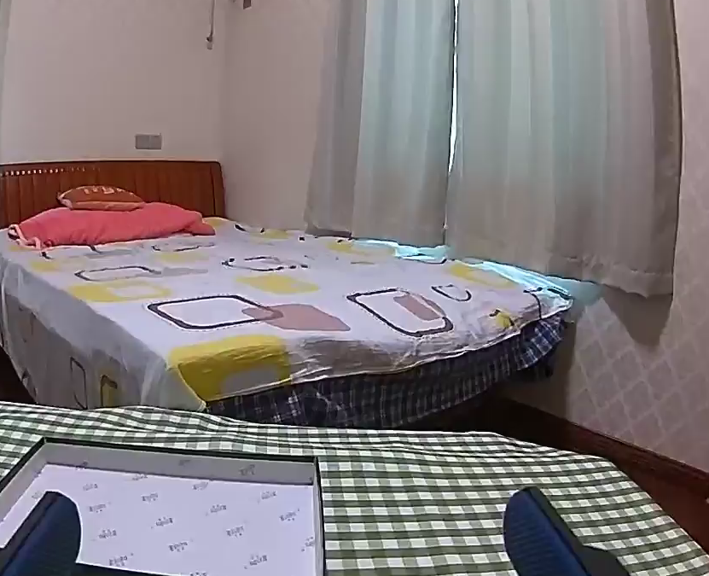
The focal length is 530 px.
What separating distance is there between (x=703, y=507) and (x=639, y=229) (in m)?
0.969

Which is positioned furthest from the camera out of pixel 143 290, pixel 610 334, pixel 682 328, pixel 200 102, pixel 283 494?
pixel 200 102

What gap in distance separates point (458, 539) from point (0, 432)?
0.599 metres

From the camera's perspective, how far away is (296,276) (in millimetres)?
1503

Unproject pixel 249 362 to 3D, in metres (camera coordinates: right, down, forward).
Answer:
(-0.171, 0.121, 0.837)

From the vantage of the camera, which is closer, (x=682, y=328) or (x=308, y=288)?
(x=308, y=288)

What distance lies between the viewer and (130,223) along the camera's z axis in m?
2.269

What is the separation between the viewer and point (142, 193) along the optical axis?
2.787 metres

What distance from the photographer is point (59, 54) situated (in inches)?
91.01

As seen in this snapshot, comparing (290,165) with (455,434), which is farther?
(290,165)

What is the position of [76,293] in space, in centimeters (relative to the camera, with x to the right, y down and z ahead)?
(-64.6, 0.1, 110.2)

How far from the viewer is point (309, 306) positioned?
3.767 ft

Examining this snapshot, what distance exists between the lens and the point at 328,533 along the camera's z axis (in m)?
0.478

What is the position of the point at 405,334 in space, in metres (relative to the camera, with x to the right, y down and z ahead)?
(0.116, 0.103, 1.180)

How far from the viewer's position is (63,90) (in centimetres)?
238.2

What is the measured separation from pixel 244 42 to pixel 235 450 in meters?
2.970

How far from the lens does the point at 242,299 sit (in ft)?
3.810

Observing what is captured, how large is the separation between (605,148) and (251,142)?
6.773ft

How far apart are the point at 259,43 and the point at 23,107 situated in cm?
140.3

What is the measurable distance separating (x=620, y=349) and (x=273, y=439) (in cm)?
143.0

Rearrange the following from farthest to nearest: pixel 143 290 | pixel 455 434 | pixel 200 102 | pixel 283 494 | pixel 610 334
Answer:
1. pixel 200 102
2. pixel 610 334
3. pixel 143 290
4. pixel 455 434
5. pixel 283 494

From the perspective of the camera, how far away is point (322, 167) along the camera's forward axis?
247.6 cm

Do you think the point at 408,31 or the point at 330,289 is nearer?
the point at 330,289
